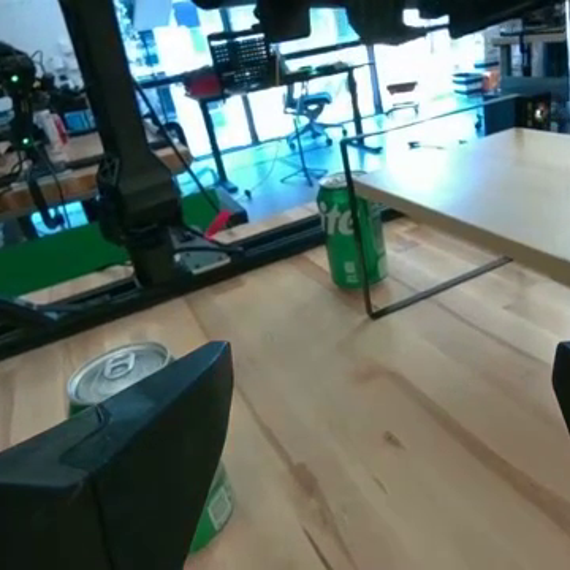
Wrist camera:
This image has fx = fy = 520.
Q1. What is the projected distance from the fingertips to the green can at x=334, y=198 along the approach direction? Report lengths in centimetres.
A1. Along the tool axis, the green can at x=334, y=198 sits beyond the tool tip by 41.9 cm.

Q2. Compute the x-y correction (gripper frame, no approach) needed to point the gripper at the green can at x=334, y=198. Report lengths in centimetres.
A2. In the gripper frame, pointing the fingers straight at the green can at x=334, y=198 calls for a shift of 3.6 cm left and 4.7 cm down.

